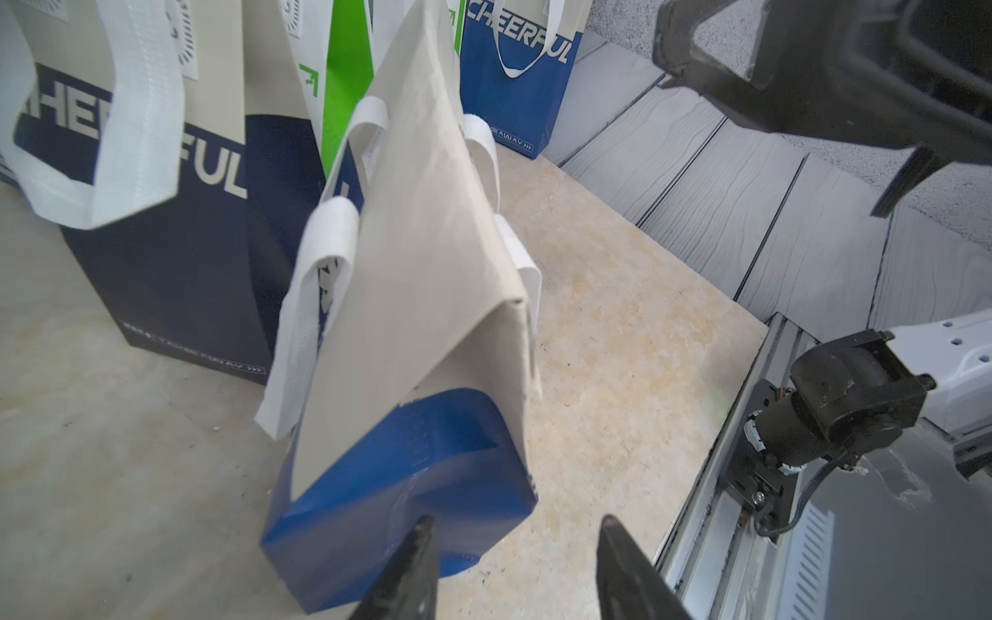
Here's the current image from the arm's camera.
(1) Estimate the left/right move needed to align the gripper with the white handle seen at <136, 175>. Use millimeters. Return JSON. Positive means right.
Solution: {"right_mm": -149}
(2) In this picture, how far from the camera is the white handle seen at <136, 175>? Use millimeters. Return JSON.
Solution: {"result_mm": 139}
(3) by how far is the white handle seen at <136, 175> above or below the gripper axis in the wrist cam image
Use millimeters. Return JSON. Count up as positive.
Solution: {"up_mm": 76}
